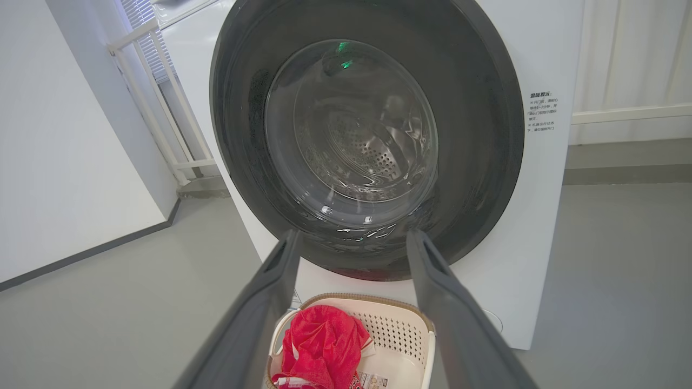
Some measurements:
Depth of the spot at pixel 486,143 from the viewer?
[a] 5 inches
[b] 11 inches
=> b
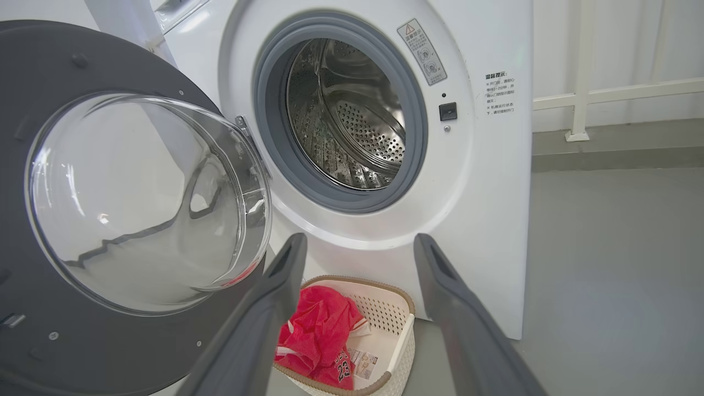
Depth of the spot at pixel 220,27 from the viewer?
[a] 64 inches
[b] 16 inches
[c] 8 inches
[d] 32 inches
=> b
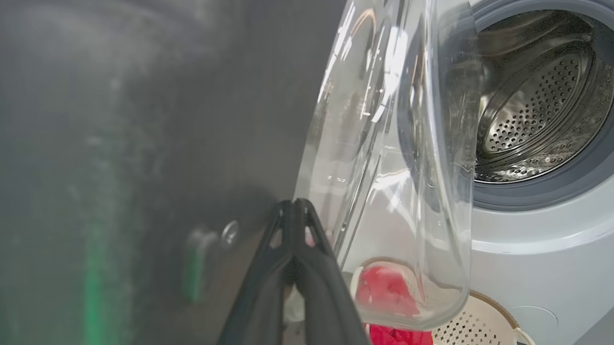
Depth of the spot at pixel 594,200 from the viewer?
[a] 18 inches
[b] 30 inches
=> a
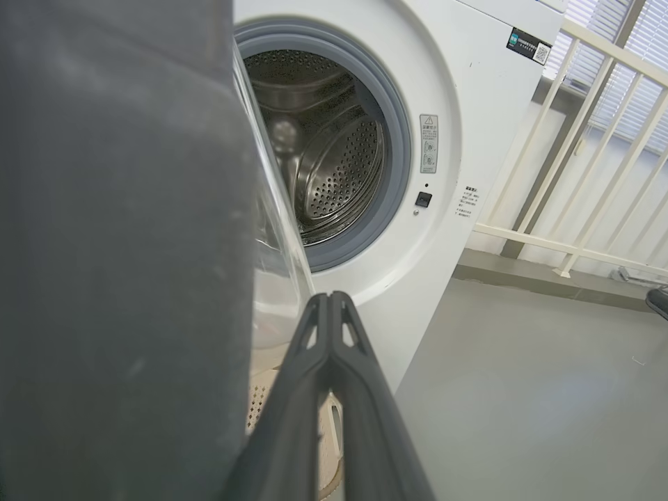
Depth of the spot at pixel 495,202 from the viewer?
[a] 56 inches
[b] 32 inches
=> a
